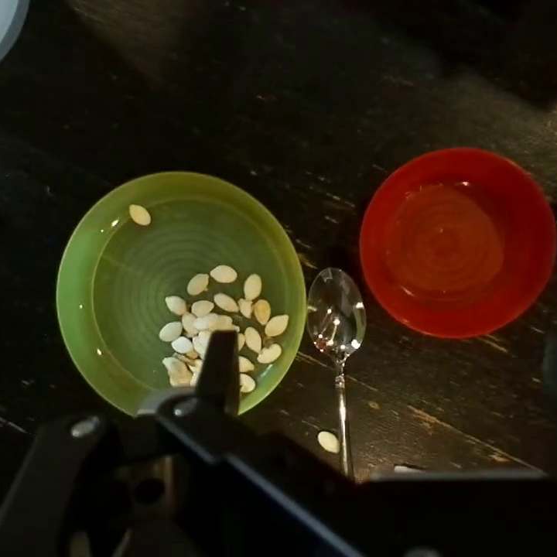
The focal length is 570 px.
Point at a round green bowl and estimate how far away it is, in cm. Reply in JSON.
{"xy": [136, 255], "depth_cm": 42.7}
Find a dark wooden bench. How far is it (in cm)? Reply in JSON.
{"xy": [21, 138], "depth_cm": 43.9}
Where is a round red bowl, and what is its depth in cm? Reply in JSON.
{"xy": [456, 239], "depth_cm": 39.3}
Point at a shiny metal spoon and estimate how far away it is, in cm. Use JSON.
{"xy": [336, 309], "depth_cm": 39.0}
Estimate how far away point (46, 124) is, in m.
0.436
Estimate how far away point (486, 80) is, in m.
0.387
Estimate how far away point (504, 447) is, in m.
0.404
